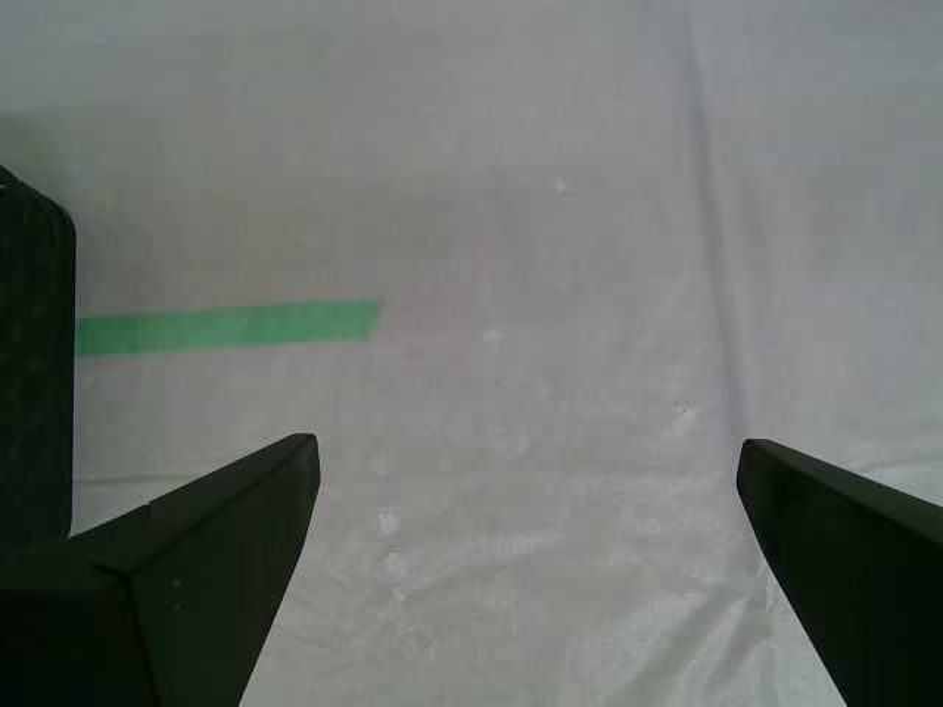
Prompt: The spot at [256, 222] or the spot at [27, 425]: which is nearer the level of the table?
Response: The spot at [256, 222]

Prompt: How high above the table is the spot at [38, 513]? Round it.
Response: 2 centimeters

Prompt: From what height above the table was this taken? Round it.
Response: 26 centimeters

